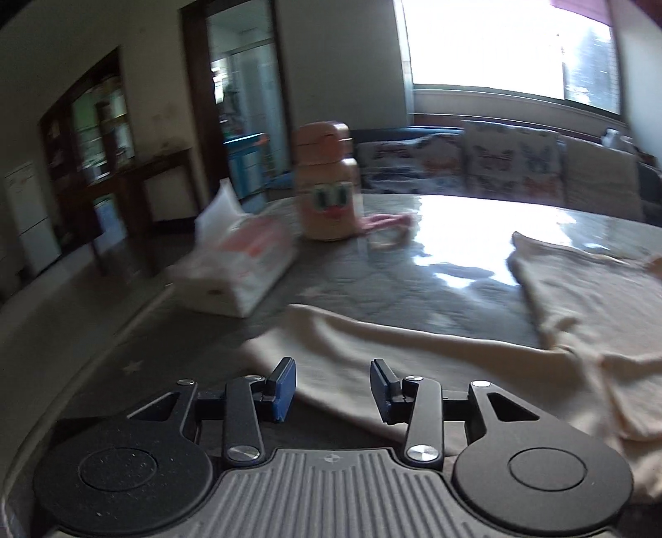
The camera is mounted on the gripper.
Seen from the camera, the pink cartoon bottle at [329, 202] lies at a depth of 36 cm.
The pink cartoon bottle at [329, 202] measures 8 cm across.
